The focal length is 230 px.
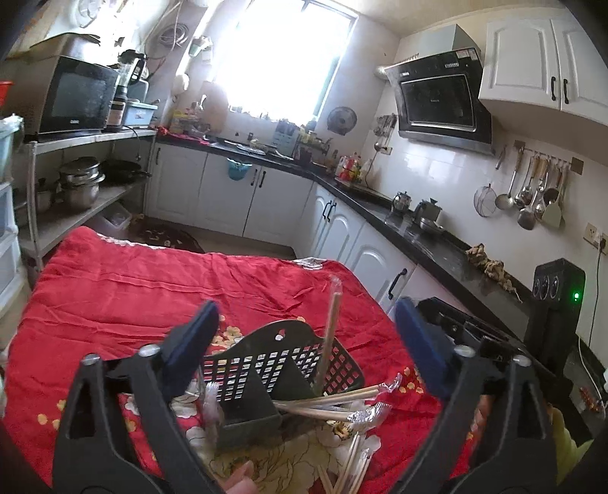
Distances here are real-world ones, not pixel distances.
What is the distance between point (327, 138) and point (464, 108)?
1426mm

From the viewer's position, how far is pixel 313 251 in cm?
154.4

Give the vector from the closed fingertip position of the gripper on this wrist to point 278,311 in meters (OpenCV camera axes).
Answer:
(-0.051, 0.106, 0.333)

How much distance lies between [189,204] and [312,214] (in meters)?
0.936

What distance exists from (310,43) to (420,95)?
55.94 inches

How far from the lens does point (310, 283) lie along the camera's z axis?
0.588 meters

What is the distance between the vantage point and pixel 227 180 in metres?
1.609

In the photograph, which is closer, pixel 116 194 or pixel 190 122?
pixel 116 194

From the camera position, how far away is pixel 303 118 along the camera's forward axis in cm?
210.8

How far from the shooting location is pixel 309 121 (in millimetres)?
2106

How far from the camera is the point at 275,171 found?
1668 mm

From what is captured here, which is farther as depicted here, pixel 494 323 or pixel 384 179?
pixel 384 179

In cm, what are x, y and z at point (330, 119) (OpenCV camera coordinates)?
(26.4, -120.8, 207.4)

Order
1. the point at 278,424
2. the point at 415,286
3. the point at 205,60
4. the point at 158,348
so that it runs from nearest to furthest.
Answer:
the point at 158,348, the point at 278,424, the point at 415,286, the point at 205,60

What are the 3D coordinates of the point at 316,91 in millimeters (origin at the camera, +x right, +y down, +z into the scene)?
(134, -1530, 2028)

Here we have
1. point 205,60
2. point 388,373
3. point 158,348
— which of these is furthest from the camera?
point 205,60

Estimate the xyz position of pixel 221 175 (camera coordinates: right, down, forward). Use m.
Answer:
(-0.596, -0.480, 1.582)

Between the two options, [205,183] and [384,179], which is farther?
[384,179]

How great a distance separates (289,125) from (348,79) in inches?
32.21

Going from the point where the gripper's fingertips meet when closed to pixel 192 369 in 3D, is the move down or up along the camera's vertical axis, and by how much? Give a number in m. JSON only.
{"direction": "down", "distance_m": 0.020}

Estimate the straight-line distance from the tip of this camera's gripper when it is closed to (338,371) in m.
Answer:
0.195

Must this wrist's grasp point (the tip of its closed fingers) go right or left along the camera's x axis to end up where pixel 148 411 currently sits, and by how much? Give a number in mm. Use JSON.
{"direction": "left", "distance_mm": 45}

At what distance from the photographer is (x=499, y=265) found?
70.5cm

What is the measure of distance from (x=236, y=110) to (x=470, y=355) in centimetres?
233.6

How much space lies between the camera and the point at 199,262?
51.5 cm

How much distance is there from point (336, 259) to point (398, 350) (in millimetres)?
805

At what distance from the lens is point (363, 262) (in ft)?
3.303
